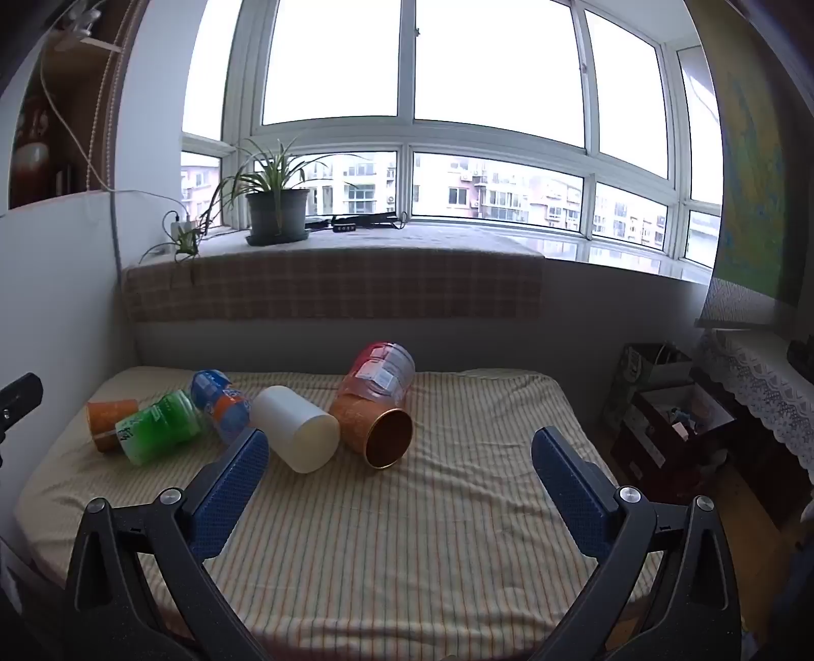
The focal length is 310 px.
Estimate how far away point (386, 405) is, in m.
0.336
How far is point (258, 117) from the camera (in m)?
0.963
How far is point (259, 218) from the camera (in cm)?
58.8
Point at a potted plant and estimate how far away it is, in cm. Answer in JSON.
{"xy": [275, 207], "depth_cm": 57.7}
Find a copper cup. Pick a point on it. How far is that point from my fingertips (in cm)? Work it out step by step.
Where the fingertips would meet: at (404, 425), depth: about 12.9 cm
Copper cup: at (374, 421), depth: about 30.7 cm
Ahead = object depth - fingertip depth = 30.7 - 12.9 = 17.8 cm
Right of the fingertips: about -2.8 cm
Down from the fingertips: about 4.6 cm
Total distance = sqrt(ahead^2 + right^2 + down^2) = sqrt(17.8^2 + (-2.8)^2 + 4.6^2) = 18.6 cm
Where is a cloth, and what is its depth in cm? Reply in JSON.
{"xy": [439, 554], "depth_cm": 23.2}
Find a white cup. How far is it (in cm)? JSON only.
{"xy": [300, 432], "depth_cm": 29.2}
